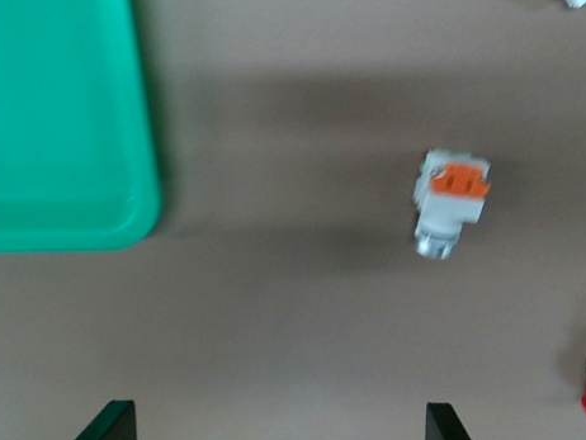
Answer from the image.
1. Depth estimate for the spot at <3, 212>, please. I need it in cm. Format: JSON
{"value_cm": 32.3}
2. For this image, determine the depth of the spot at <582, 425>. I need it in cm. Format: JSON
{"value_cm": 40.0}
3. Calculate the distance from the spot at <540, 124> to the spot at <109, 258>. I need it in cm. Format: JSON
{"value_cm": 29.7}
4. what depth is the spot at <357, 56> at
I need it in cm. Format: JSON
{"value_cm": 28.5}
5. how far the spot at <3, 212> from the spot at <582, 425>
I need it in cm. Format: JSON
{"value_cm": 47.4}
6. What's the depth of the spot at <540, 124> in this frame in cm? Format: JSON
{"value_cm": 29.8}
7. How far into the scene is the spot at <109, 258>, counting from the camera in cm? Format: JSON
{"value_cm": 34.5}
